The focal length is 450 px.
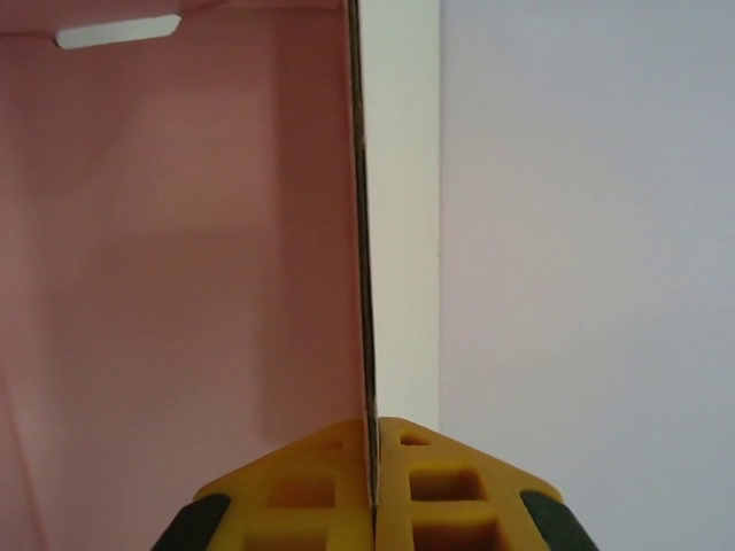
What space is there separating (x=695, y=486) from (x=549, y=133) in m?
0.306

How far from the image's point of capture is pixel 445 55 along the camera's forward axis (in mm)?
422

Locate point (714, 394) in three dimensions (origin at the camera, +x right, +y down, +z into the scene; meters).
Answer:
(0.265, 0.092, 0.340)

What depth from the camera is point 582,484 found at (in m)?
0.389

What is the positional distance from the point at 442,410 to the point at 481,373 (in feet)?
0.194

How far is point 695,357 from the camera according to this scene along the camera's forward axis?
1.130ft

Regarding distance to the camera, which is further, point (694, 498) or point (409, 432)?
point (694, 498)

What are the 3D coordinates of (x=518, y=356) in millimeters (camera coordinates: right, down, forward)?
(136, 74, 407)

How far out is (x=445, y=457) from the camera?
74 mm

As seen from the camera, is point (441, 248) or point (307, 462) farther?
point (441, 248)

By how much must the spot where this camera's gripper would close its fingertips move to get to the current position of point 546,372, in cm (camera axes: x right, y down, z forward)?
(15.6, 5.1, 30.3)

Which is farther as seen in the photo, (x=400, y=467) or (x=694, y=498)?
(x=694, y=498)

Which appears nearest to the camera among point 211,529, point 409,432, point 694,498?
point 211,529

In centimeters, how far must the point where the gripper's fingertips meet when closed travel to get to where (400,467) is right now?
2.3

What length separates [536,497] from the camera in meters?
0.063

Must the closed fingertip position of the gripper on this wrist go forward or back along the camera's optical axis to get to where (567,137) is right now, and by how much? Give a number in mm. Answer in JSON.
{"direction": "forward", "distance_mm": 278}

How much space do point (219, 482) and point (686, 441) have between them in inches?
15.97

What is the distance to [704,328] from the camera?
340 millimetres

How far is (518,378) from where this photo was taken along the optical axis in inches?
16.13

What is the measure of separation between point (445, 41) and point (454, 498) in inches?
17.12

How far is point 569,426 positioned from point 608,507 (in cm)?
7.4

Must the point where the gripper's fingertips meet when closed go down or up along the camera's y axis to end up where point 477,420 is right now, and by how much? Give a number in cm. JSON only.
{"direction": "down", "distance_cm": 10.6}

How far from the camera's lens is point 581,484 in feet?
1.280

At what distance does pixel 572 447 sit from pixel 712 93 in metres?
0.300

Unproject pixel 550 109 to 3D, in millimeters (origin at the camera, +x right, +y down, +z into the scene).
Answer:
(154, -140, 377)

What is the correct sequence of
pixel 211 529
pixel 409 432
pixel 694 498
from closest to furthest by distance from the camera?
pixel 211 529 < pixel 409 432 < pixel 694 498

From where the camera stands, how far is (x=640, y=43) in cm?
34.2
